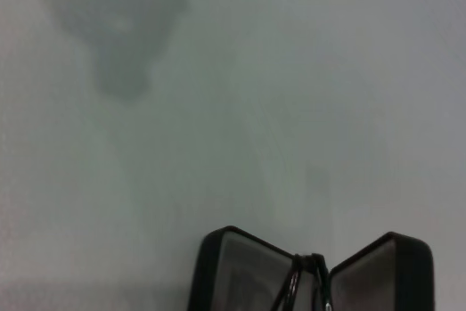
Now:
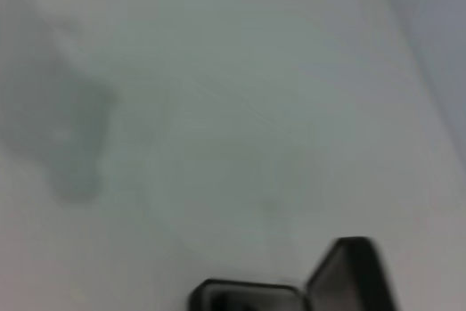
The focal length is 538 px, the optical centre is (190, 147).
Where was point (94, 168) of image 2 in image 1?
[137, 80]
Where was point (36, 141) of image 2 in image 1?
[86, 29]
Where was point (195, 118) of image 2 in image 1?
[262, 64]
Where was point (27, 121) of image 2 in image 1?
[82, 3]
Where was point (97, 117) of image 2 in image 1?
[159, 26]
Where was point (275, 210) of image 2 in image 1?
[314, 192]
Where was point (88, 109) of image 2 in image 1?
[152, 14]
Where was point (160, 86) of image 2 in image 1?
[237, 17]
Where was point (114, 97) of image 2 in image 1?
[184, 11]
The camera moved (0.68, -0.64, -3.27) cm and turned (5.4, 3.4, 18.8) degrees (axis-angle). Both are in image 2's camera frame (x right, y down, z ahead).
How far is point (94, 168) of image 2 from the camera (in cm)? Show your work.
Same point in image 1: (137, 80)
Lens distortion: small
With the camera's turn undone = (137, 80) rotated by (-5.4, -3.4, -18.8) degrees = (95, 156)
Shift in y = 156 - 168 = -12 px
Pixels from centre = 156 - 147 = 9 px
Depth = (focal length * move down - pixels from centre * move ahead) / shift = (538 * (-0.64) - 9 * (-3.27)) / (-12) = (-344.32 - (-29.43)) / (-12) = -314.89 / (-12) = 26.2 cm
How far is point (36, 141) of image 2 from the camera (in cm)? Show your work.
Same point in image 1: (86, 29)
Lens distortion: small
With the camera's turn undone = (86, 29) rotated by (-5.4, -3.4, -18.8) degrees = (30, 124)
Shift in y = 124 - 141 = -17 px
Pixels from centre = 124 - 147 = -23 px
Depth = (focal length * move down - pixels from centre * move ahead) / shift = (538 * (-0.64) - (-23) * (-3.27)) / (-17) = (-344.32 - 75.21) / (-17) = -419.53 / (-17) = 24.7 cm
